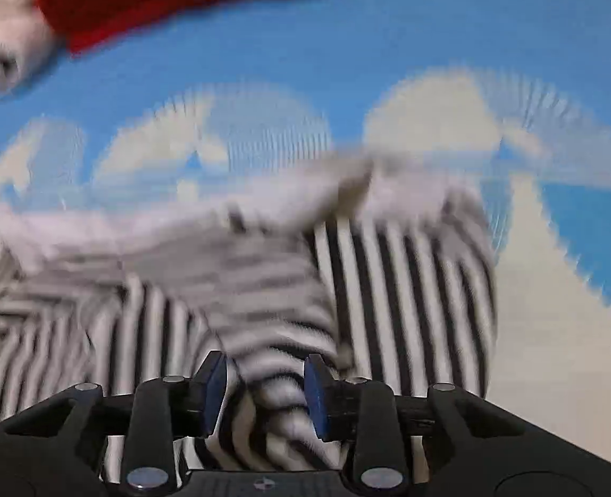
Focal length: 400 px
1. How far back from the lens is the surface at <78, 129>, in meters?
0.464 meters.
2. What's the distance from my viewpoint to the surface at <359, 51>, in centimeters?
43.0 centimeters.
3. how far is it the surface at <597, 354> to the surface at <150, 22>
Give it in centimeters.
79.0 centimeters.
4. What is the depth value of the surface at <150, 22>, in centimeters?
61.1 centimeters.
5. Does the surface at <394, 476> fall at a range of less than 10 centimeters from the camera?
Yes.
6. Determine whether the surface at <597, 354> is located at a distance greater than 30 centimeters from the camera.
No.
